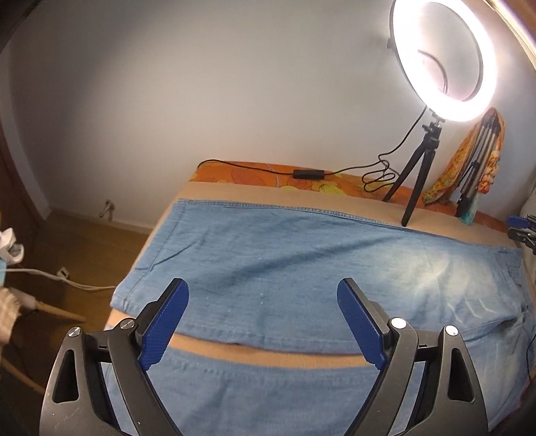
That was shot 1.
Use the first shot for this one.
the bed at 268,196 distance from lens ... 37.0 centimetres
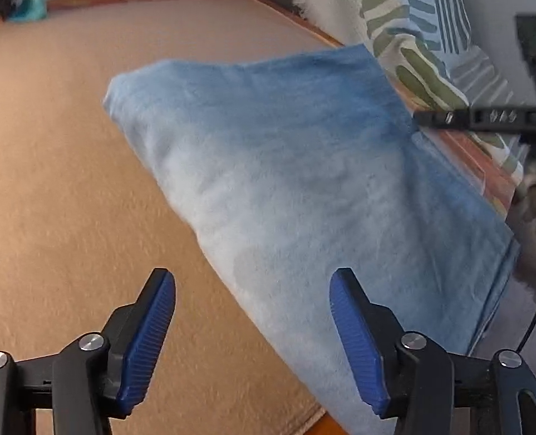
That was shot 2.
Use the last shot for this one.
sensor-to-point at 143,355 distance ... 7.8 centimetres
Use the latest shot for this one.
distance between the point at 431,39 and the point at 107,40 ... 61.7 centimetres
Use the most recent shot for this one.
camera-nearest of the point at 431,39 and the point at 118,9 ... the point at 118,9
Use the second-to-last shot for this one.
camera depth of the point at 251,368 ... 17.1 centimetres
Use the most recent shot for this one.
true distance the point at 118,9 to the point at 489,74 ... 90.4 centimetres
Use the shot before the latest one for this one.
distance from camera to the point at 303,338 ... 19.8 centimetres
